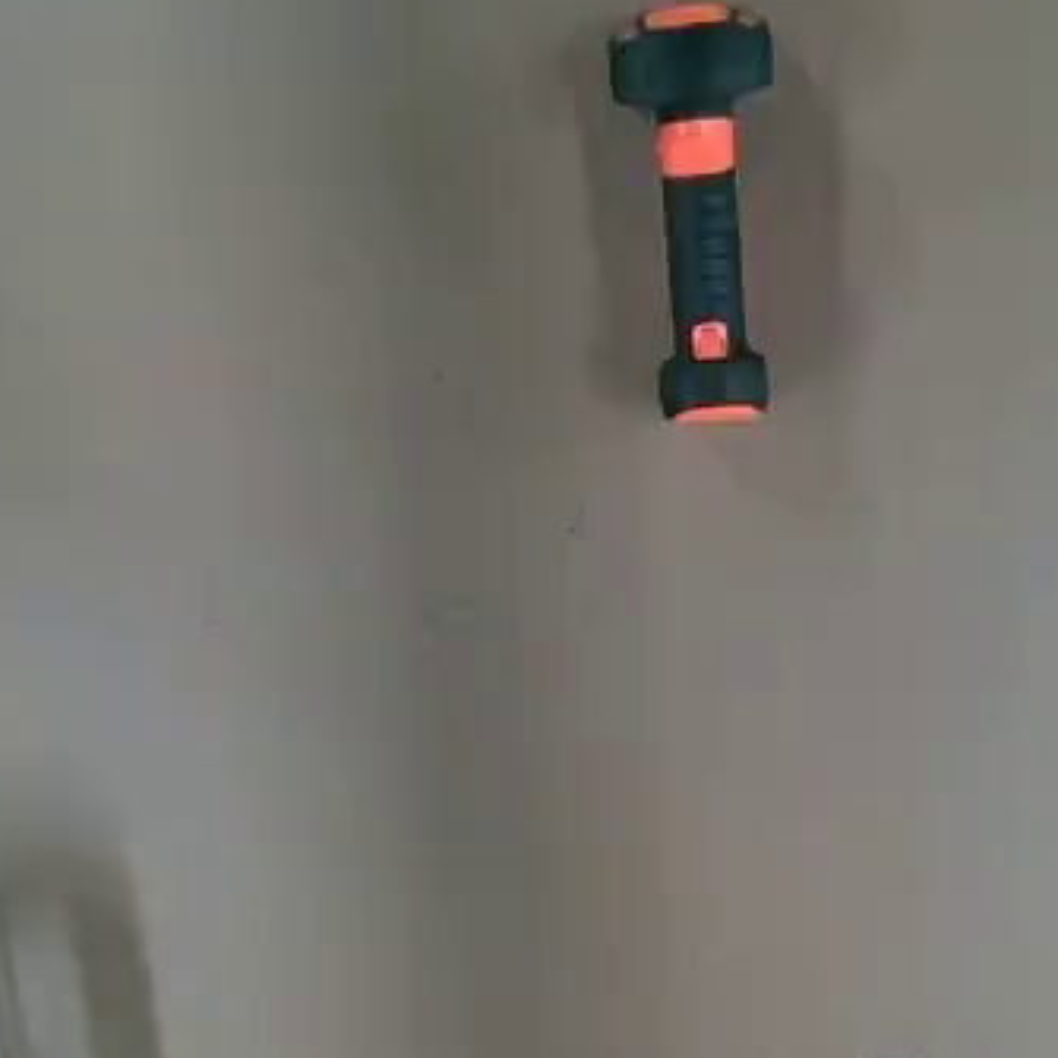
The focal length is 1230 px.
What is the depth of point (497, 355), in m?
0.602
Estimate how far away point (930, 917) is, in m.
0.622
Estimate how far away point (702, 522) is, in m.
0.603
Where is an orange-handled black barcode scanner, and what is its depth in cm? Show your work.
Location: (690, 58)
Endpoints: (691, 4), (691, 421)
Span in pixels = 421 − 4 = 417 px
True span ≈ 16.7 cm
Depth = focal length × true span / span in pixels = 1230 × 16.7 / 417 = 49.3 cm
